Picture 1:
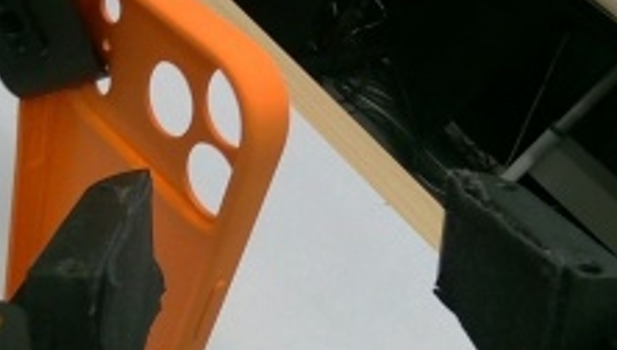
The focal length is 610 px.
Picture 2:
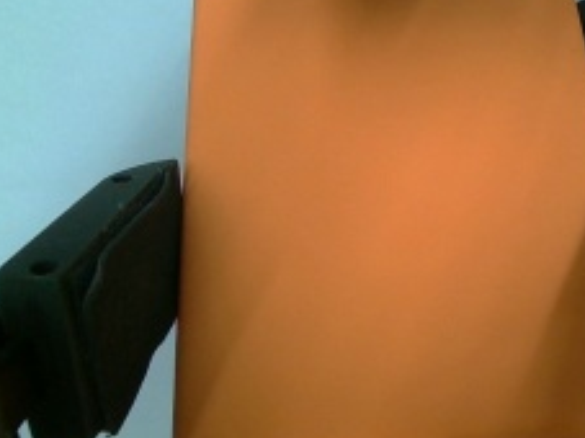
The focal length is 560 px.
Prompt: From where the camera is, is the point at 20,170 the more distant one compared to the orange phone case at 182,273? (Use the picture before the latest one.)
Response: yes

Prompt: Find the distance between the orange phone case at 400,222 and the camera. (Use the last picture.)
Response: The picture puts the orange phone case at 400,222 at a depth of 3.3 in.

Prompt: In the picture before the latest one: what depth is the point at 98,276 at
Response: The estimated depth of the point at 98,276 from the camera is 2.6 in.

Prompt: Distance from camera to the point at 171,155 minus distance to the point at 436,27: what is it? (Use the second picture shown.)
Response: Depth-wise, the point at 171,155 exceeds the point at 436,27 by 4.6 in.

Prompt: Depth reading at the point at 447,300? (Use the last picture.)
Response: The point at 447,300 is at a depth of 3.2 in.

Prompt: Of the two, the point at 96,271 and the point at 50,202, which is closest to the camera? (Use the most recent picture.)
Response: Of the point at 96,271 and the point at 50,202, the camera is closer to the point at 96,271.

